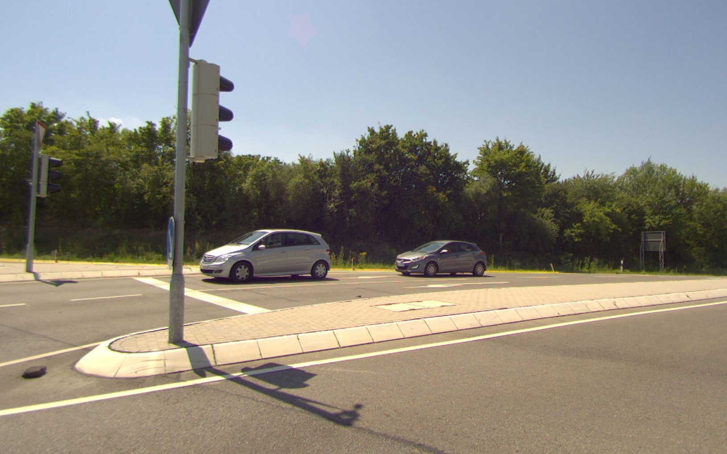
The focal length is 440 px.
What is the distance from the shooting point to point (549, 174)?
45146mm

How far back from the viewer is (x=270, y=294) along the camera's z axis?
32.5 feet

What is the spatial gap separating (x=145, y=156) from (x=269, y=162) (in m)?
8.56

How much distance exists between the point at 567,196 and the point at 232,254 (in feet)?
124

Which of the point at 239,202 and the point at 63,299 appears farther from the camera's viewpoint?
the point at 239,202

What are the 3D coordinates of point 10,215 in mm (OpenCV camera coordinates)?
(-23712, -733, 30036)

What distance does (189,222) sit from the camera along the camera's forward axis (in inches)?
1256

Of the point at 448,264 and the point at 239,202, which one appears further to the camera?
the point at 239,202

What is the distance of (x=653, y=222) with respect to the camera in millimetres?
45946

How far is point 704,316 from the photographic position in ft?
26.1

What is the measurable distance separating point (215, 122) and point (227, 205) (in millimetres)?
28150

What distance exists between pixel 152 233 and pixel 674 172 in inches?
2085

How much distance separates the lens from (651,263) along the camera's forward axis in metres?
47.6

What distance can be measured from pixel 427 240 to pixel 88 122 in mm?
27098

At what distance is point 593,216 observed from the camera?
40165mm

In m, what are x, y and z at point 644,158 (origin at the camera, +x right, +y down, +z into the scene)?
(33.49, -7.88, 51.40)

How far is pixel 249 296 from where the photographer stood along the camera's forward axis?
32.0ft

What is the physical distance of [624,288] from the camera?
429 inches

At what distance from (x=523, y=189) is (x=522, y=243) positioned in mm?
5230

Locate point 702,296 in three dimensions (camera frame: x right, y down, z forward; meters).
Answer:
(8.79, 1.72, 11.20)

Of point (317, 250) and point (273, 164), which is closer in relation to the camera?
point (317, 250)

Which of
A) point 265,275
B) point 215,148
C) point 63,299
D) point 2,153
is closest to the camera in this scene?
point 215,148

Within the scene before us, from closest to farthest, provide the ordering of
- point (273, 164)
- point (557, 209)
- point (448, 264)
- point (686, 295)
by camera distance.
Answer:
point (686, 295) < point (448, 264) < point (273, 164) < point (557, 209)
